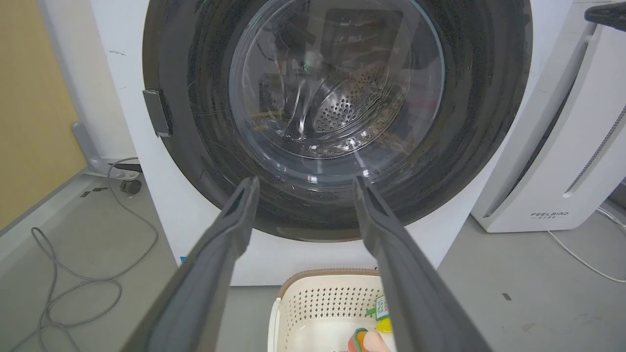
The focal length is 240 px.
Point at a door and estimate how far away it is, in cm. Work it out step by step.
Position in the image: (196, 146)
Edges: (151, 121), (512, 121)
Apparent size = 512 - 151 = 361 px
Real size ≈ 48.5 cm
Distance = focal length · real size / apparent size = 240 · 48.5 / 361 = 32.2 cm
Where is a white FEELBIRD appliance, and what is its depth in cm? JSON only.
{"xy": [562, 146], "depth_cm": 58.4}
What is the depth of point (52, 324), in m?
0.492
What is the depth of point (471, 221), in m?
0.845
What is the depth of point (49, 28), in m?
0.688
